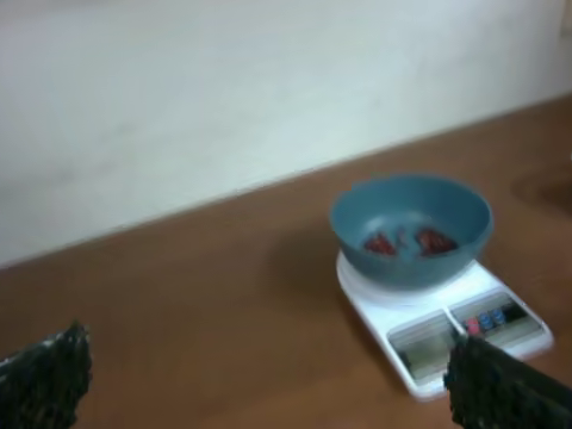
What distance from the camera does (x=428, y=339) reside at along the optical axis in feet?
1.27

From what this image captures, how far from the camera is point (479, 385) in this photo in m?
0.09

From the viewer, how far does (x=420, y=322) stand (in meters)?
0.40

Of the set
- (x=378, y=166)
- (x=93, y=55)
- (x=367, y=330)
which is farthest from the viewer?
(x=378, y=166)

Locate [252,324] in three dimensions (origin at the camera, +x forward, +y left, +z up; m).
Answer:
(0.464, 0.041, -0.132)

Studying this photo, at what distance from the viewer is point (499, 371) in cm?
7.9

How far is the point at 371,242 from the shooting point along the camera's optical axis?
48.6 cm

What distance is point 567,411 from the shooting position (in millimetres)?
62

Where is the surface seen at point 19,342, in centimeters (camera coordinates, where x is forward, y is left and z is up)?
(49.9, 35.4, -17.0)

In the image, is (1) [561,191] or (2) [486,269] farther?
(1) [561,191]

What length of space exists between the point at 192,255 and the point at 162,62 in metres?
0.30

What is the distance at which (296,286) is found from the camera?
504 mm

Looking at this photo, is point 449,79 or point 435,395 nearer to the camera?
point 435,395

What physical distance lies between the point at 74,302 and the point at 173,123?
318 millimetres

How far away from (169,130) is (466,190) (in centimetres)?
46.3

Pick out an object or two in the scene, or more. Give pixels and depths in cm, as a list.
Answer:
- bowl [408,273]: 37.7 cm

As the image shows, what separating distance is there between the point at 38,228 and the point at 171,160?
0.844ft

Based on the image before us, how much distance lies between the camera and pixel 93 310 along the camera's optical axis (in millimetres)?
529
